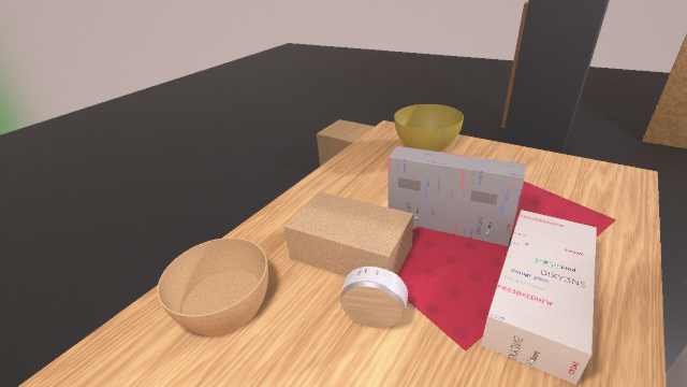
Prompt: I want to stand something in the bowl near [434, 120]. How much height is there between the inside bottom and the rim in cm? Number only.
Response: 7.8

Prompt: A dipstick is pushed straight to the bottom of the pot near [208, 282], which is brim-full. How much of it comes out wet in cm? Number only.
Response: 5.5

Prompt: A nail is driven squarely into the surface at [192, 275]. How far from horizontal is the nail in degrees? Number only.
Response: 20

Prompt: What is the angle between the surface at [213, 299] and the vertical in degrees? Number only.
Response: 90

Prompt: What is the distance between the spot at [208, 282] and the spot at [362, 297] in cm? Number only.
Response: 25.8

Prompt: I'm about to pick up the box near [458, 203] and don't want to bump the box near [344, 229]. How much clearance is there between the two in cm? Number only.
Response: 5.2

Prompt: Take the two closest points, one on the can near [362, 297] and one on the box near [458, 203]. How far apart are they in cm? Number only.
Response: 18.5

